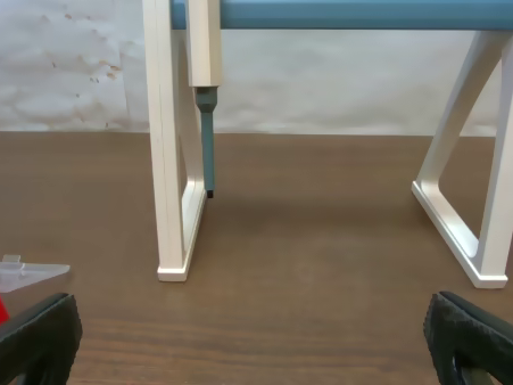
The approach-axis offset between the TCP and the pipette at (205, 100) is 194 mm.
In the left-right direction, the pipette at (205, 100) is displaced from the claw by 38 mm left.
